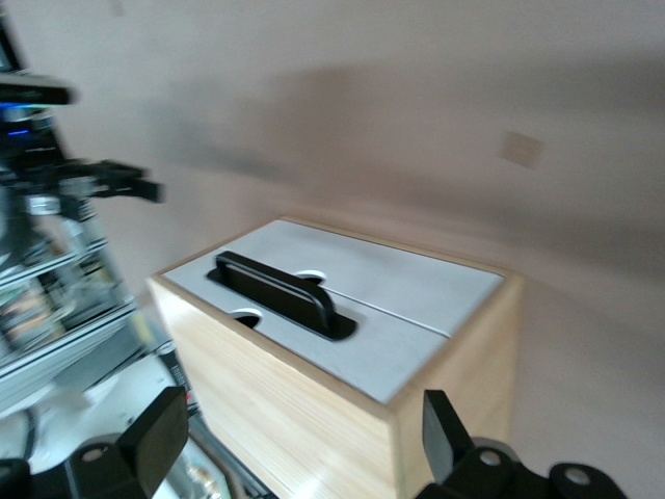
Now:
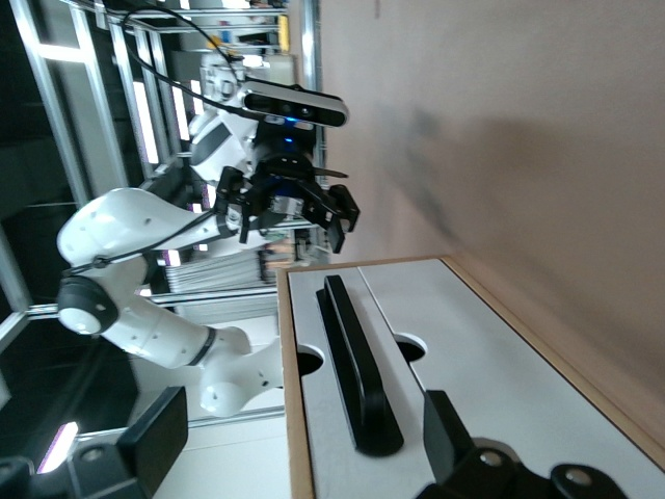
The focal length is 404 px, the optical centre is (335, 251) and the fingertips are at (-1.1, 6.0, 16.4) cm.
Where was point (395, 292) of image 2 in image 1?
[268, 252]
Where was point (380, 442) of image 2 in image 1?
[342, 329]
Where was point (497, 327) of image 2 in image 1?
[354, 243]
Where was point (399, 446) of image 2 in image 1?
[354, 325]
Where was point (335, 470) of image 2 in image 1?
[330, 357]
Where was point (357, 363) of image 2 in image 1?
[302, 289]
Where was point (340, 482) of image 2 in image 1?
[339, 360]
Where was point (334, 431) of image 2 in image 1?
[309, 342]
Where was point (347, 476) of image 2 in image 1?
[340, 355]
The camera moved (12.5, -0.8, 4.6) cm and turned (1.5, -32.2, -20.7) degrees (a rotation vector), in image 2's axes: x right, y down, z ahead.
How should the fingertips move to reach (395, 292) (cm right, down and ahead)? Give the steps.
Same point in image 1: (268, 252)
Lens distortion: small
Without the rotation = (268, 252) rotated by (-1.5, 32.2, 20.7) degrees = (502, 281)
Shift in x = 502 - 395 = 107 px
Pixels from centre = 502 - 335 = 167 px
Depth = (focal length * move right - pixels from centre * move ahead) / shift = (404 * 12.5 - 167 * 4.6) / 107 = (5050 - 768.2) / 107 = 4281.8 / 107 = 40.0 cm
Right of the camera = (x - centre x) * depth / focal length = (395 - 335) * 40.0 / 404 = 5.9 cm
Down from the camera = (y - centre y) * depth / focal length = (292 - 251) * 40.0 / 404 = 4.1 cm
Offset = (right, down, depth) - fingertips = (5.9, 4.1, 40.0) - (-1.1, 6.0, 16.4) = (7.0, -1.9, 23.6) cm
Would closing now pinch that exact spot? no
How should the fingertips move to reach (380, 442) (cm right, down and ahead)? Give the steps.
Same point in image 1: (342, 329)
Lens distortion: small
Without the rotation = (342, 329) rotated by (-1.5, 32.2, 20.7) degrees = (555, 397)
Shift in x = 555 - 380 = 175 px
Pixels from centre = 555 - 335 = 220 px
Depth = (focal length * move right - pixels from centre * move ahead) / shift = (404 * 12.5 - 220 * 4.6) / 175 = (5050 - 1012) / 175 = 4038 / 175 = 23.1 cm
Right of the camera = (x - centre x) * depth / focal length = (380 - 335) * 23.1 / 404 = 2.6 cm
Down from the camera = (y - centre y) * depth / focal length = (442 - 251) * 23.1 / 404 = 10.9 cm
Offset = (right, down, depth) - fingertips = (2.6, 10.9, 23.1) - (-1.1, 6.0, 16.4) = (3.7, 4.9, 6.7) cm
Would closing now pinch that exact spot? no
